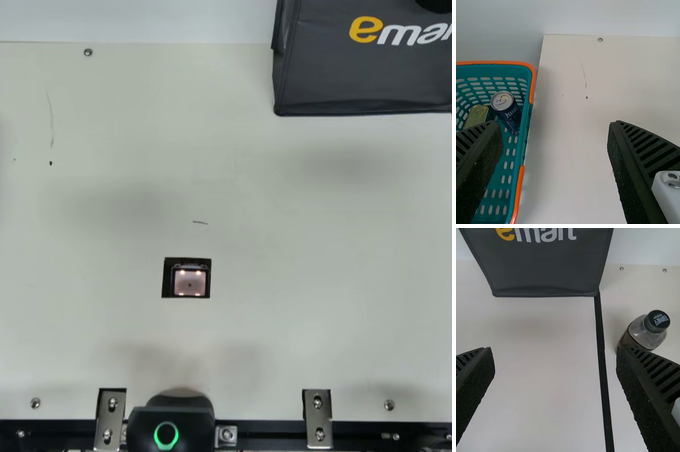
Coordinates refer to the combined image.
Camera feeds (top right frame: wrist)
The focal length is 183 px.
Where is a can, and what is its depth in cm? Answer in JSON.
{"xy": [507, 109], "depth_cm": 41.9}
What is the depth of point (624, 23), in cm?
51.2
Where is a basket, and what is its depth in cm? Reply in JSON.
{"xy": [524, 135], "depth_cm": 34.2}
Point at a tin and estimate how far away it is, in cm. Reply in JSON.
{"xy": [476, 115], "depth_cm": 53.1}
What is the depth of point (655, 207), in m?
0.063
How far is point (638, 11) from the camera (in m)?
0.482
